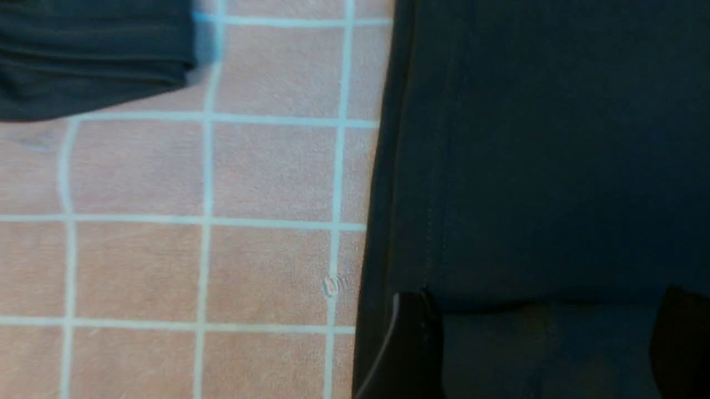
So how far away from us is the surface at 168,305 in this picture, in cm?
I'd say 18.2 cm.
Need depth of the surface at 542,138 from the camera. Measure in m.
0.187 m, roughly.
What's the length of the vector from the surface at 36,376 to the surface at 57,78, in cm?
My estimate is 10.7 cm.
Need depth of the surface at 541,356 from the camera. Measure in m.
Maybe 0.186 m.
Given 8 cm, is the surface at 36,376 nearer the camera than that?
no
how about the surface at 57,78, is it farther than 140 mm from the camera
yes
